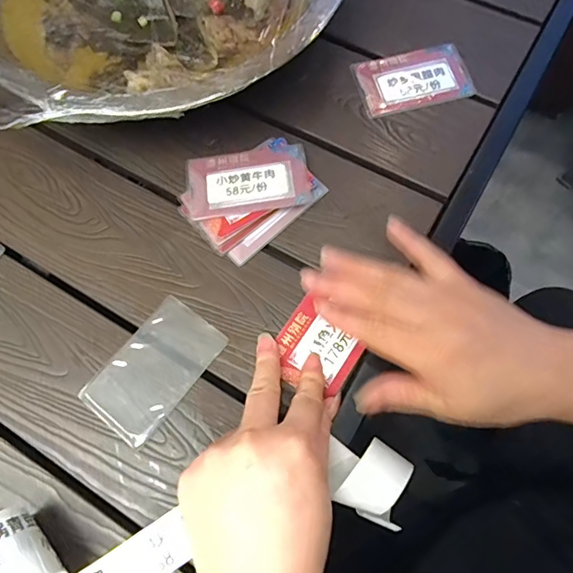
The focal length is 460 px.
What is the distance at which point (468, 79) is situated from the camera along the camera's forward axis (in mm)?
385

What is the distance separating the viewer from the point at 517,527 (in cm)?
25.1

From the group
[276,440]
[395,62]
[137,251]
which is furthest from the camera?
[395,62]

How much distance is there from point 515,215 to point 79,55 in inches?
45.34

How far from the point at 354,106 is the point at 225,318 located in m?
0.206

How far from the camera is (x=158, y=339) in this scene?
32.5 centimetres

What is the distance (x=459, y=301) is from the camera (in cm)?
27.5

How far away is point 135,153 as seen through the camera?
37.9 centimetres

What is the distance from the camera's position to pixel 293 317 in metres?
0.323

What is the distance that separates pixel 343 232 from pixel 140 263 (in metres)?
0.153

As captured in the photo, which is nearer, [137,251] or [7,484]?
[7,484]

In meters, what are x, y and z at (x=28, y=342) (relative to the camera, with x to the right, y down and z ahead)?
(-0.183, 0.040, 0.330)

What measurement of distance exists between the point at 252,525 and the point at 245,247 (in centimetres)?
18.8

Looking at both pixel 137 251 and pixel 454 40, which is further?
pixel 454 40

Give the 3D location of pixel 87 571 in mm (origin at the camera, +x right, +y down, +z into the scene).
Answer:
(-107, 154, 250)

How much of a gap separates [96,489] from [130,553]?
5.1 cm

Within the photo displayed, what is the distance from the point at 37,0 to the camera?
1.229ft

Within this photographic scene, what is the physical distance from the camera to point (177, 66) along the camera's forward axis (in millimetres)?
345

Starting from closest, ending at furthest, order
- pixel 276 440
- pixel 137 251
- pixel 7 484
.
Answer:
pixel 276 440 → pixel 7 484 → pixel 137 251

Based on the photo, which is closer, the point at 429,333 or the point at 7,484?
the point at 429,333

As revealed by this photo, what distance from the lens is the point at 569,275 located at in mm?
1139

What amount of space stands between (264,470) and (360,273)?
0.432 ft

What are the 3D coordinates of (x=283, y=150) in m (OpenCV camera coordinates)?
(-0.002, -0.105, 0.360)
